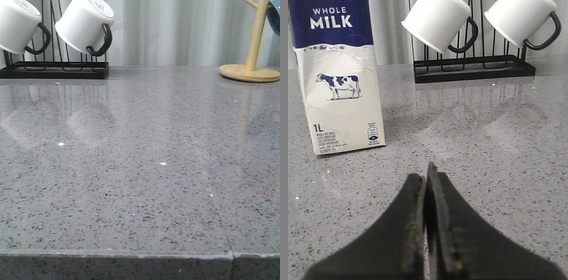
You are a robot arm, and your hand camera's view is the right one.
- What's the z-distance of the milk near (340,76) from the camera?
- As far as I can tell, the milk near (340,76) is 0.272 m from the camera.
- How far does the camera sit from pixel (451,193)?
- Pixel (451,193) appears at a camera distance of 0.090 m.
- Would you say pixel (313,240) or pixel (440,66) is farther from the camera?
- Between pixel (313,240) and pixel (440,66), the more distant from the lens is pixel (440,66).
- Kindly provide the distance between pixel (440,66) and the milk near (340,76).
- A straight line from pixel (440,66) to the milk near (340,76) would be 0.376 m long.
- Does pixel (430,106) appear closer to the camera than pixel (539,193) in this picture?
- No.
